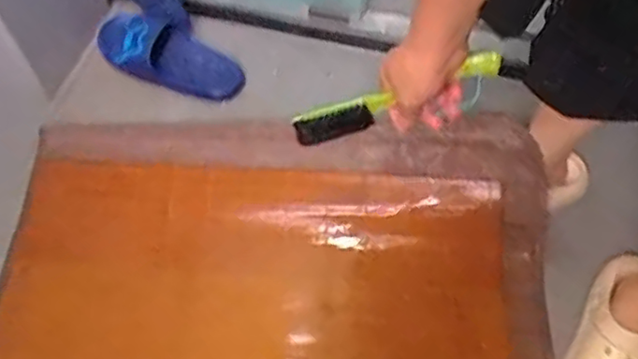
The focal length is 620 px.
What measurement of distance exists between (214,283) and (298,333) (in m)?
0.14

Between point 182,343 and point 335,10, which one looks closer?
point 182,343

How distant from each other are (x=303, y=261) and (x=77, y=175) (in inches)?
14.21

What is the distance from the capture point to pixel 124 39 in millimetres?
1085

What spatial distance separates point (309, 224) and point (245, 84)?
30.7cm

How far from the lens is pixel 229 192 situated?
938 mm

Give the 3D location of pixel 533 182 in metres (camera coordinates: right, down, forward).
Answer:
(0.296, 0.004, 0.861)

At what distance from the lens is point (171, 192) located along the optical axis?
92.7cm

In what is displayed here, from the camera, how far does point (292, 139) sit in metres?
0.93

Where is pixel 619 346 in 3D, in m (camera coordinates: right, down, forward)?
(0.361, 0.200, 0.750)

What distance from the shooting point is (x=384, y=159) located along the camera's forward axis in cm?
90.8

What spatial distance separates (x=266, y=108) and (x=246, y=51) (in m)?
0.11

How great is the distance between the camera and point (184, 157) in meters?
0.94

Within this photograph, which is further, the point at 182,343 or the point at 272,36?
the point at 272,36

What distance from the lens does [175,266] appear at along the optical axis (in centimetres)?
90.7

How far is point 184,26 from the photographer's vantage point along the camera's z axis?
1.08 m

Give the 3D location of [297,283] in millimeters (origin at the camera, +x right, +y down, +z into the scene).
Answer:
(-32, 149, 898)

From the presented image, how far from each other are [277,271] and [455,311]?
0.26 m

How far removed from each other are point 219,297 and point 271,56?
1.457 feet

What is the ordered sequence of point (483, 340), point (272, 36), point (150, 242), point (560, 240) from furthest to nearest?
point (272, 36) > point (560, 240) > point (150, 242) > point (483, 340)

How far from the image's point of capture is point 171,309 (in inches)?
34.97

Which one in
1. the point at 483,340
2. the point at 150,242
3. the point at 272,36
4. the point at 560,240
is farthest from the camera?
the point at 272,36
